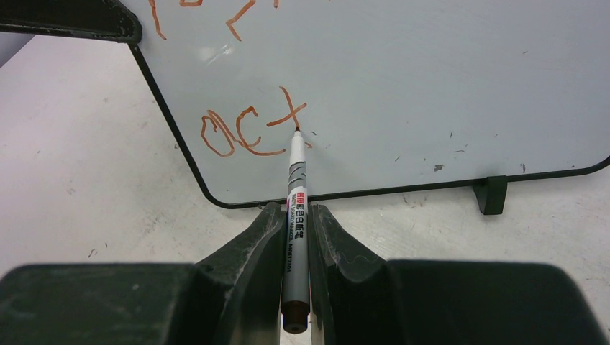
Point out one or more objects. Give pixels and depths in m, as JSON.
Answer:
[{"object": "grey marker", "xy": [296, 172], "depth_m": 0.175}]

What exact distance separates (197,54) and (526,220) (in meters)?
0.261

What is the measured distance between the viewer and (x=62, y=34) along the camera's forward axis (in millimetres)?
164

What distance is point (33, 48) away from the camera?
46.8cm

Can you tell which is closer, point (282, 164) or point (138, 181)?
point (282, 164)

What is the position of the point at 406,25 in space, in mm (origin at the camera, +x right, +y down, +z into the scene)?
(56, -79, 168)

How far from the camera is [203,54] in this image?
0.191 metres

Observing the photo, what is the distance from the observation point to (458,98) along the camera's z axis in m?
0.190

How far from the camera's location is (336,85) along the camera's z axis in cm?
19.4

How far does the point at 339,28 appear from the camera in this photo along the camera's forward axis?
17.4cm

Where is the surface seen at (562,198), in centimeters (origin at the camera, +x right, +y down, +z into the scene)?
(19.8, 2.0, 23.4)

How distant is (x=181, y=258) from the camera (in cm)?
27.7

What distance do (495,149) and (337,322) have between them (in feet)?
0.667

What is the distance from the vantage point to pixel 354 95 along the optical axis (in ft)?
0.644

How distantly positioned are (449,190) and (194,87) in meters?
0.210

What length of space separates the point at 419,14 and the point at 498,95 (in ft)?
0.233

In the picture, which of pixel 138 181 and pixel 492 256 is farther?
pixel 138 181

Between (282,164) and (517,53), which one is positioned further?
(282,164)
